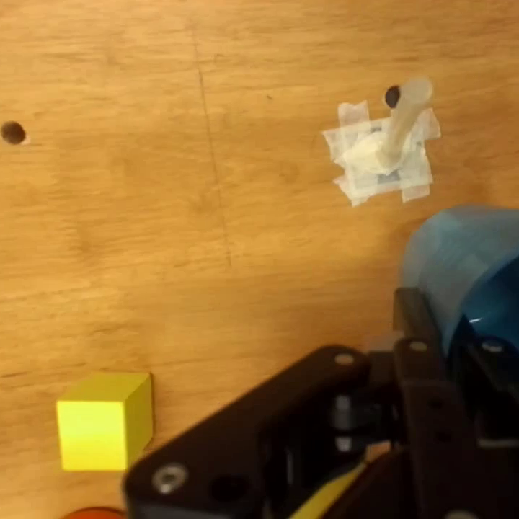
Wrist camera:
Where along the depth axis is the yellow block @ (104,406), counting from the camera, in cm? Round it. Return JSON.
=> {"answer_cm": 22}
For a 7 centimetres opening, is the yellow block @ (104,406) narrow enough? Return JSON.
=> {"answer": true}
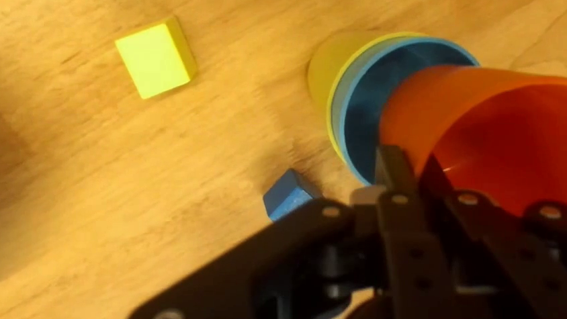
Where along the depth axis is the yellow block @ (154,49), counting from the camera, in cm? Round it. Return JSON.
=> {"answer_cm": 26}
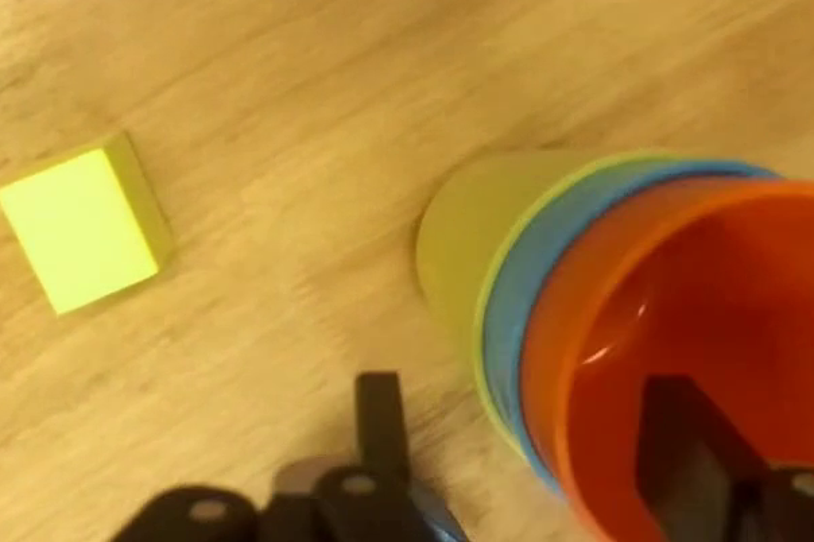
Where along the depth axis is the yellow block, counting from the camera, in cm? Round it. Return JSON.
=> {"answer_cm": 24}
